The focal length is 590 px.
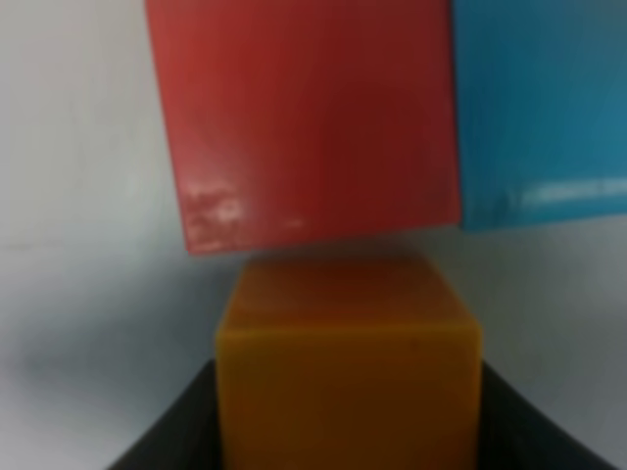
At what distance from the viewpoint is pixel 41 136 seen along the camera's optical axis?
121mm

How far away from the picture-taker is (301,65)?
0.091 meters

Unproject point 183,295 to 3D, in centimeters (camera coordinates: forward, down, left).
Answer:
(12.7, 1.2, 2.7)

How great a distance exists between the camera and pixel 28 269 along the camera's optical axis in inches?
4.99

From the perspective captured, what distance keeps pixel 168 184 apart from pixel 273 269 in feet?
0.092

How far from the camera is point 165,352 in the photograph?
0.426ft

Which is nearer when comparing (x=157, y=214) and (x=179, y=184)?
(x=179, y=184)

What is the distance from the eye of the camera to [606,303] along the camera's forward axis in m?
0.126

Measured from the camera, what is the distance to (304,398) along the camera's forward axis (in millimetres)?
95

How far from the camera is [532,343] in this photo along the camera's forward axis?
0.128 metres

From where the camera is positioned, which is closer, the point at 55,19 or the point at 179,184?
the point at 179,184

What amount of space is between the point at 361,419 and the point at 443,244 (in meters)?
0.044

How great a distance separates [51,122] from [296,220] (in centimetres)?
6.0

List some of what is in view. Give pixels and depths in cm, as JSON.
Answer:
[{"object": "orange cube", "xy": [348, 368], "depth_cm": 9.4}, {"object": "red cube", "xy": [309, 121], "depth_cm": 9.3}]

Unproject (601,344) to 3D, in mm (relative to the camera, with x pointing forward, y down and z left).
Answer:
(127, 23, -62)

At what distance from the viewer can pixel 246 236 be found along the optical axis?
97mm

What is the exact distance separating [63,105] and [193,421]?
0.227 feet
